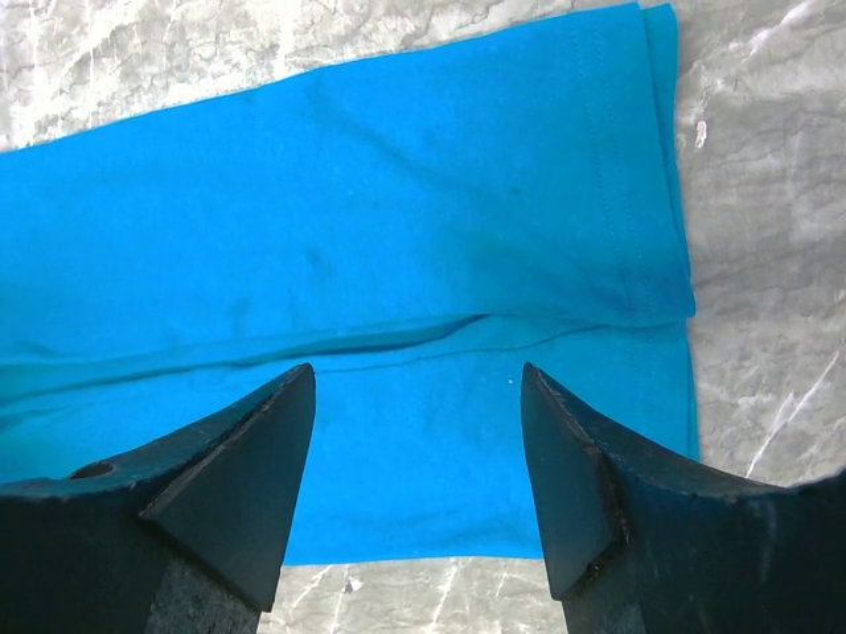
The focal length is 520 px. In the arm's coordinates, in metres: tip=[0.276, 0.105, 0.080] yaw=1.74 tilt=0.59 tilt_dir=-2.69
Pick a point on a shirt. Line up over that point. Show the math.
Shirt: at (435, 252)
Spot straight below the gripper: (453, 309)
Error right in the image: about -0.007 m
Error up in the image: about 0.023 m
Image right, in the arm's axes = (cos(yaw), sin(yaw)) = (cos(1.74), sin(1.74)) = (-0.168, 0.986)
Image up, in the arm's axes = (-sin(yaw), cos(yaw)) = (-0.986, -0.168)
Move = error right * image right + error up * image up = -0.007 * (-0.168, 0.986) + 0.023 * (-0.986, -0.168) = (-0.022, -0.011) m
Target = tip + move = (0.276, 0.105) + (-0.022, -0.011) = (0.254, 0.094) m
Length of the move = sqrt((-0.022)^2 + (-0.011)^2) = 0.025 m
Lined up before moving (within 0.02 m)? 0.025 >= 0.02, so no
